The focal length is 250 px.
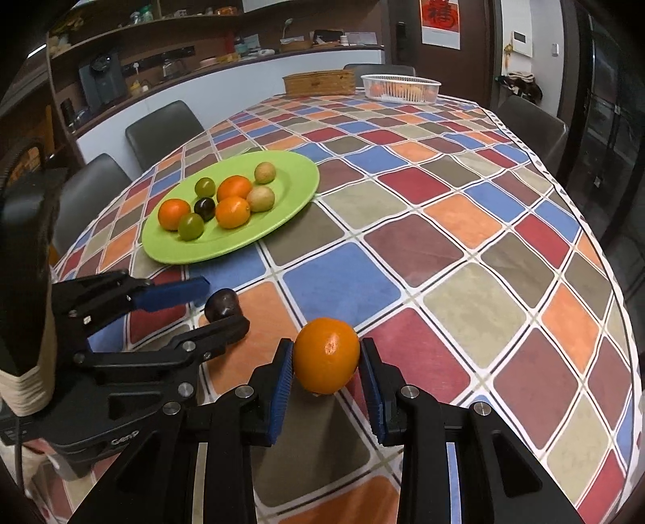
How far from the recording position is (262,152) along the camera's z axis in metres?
0.318

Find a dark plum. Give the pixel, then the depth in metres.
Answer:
(221, 304), 0.154 metres

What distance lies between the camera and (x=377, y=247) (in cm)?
20.2

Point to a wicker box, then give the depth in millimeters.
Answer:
(319, 83), 685 millimeters

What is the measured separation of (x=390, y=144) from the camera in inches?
13.63

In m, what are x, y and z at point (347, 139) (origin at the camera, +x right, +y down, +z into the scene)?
(0.035, -0.233, 0.372)

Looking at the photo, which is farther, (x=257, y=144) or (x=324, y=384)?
(x=257, y=144)

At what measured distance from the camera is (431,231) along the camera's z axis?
0.685 feet

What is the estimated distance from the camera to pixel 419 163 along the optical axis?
299 mm

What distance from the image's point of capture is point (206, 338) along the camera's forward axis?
0.125 m

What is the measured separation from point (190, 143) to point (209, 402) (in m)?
0.668

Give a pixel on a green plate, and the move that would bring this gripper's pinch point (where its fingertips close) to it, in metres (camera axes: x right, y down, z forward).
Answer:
(290, 210), offset (-0.033, -0.096, 0.084)

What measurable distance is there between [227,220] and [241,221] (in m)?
0.014

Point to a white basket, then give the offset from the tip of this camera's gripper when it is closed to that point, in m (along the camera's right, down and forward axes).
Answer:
(400, 89), offset (0.220, -0.600, 0.433)

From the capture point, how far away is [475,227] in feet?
0.686

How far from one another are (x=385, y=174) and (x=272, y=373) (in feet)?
0.876

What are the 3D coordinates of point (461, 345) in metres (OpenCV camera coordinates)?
(0.088, 0.044, 0.141)

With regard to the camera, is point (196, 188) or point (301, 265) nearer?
point (301, 265)

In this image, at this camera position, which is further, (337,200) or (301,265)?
(337,200)

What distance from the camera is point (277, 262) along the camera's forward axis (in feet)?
0.663

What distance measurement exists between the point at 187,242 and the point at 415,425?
0.247 m
